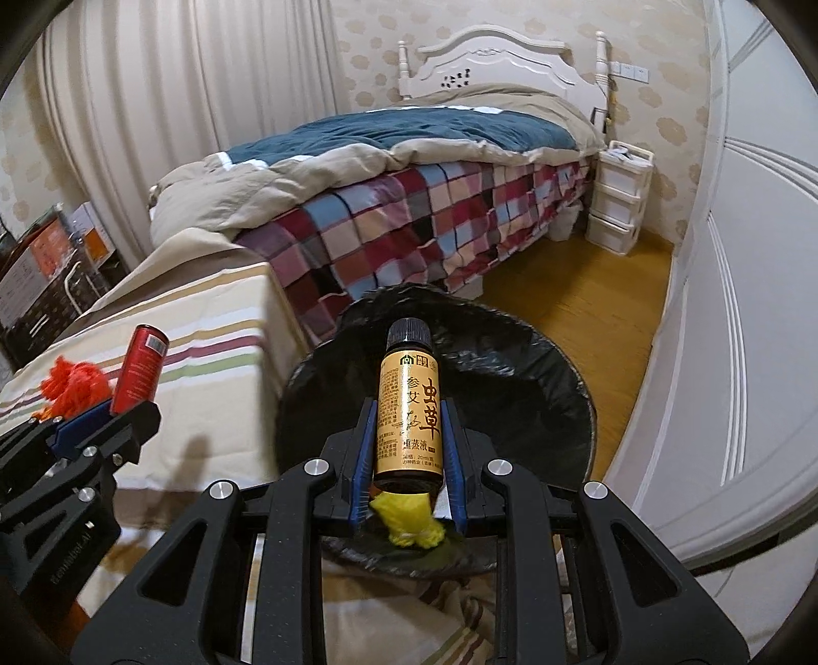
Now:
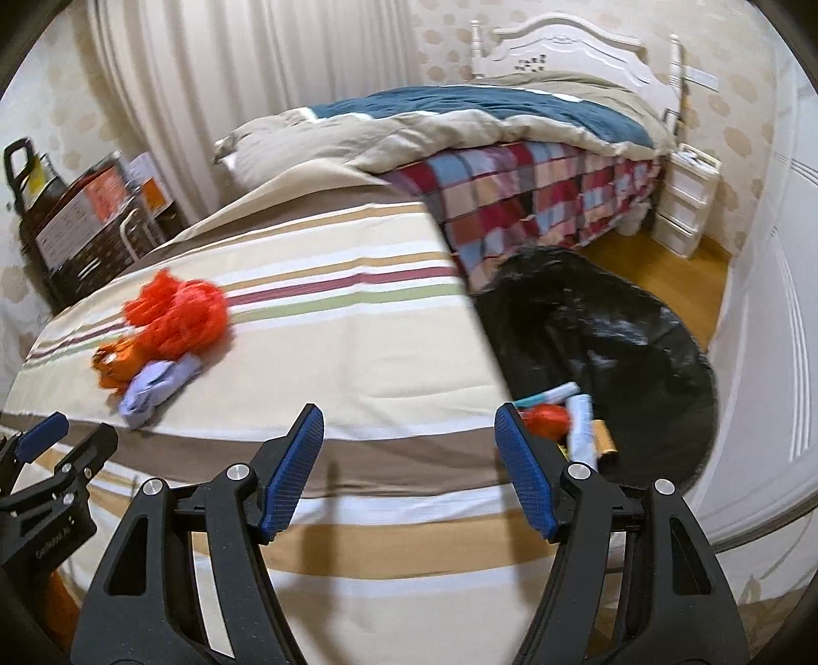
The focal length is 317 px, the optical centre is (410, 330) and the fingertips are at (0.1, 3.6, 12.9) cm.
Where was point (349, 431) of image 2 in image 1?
[159, 484]
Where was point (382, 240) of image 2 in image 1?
[219, 310]
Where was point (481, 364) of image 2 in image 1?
[249, 431]
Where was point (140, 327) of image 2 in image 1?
[52, 400]
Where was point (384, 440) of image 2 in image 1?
[176, 492]
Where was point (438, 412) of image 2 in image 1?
[209, 473]
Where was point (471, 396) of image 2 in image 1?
[232, 461]
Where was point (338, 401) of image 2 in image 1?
[156, 460]
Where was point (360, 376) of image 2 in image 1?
[170, 441]
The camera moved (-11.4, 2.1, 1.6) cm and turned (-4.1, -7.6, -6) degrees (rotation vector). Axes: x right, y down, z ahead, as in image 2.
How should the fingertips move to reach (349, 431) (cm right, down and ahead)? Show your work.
Match in image 1: (159, 484)
Lens distortion: too large to triangulate
Depth by eye ≈ 13.9 cm
Right of the camera ≈ -2.8 cm
Down from the camera ≈ 4.7 cm
From the fingertips = (right, down, depth) - fingertips = (-2.8, 4.7, 13.9) - (0.1, 3.6, 12.9) = (-2.9, 1.1, 1.0) cm
Between the fingers? maybe
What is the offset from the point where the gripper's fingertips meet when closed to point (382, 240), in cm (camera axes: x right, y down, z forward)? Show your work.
Match in image 1: (219, 310)
Lens distortion: too large to triangulate
Depth by eye ≈ 25.3 cm
Right of the camera ≈ -2.3 cm
Down from the camera ≈ -7.4 cm
From the fingertips = (right, down, depth) - fingertips = (-2.3, -7.4, 25.3) - (0.1, 3.6, 12.9) = (-2.4, -11.0, 12.4) cm
Between the fingers? no
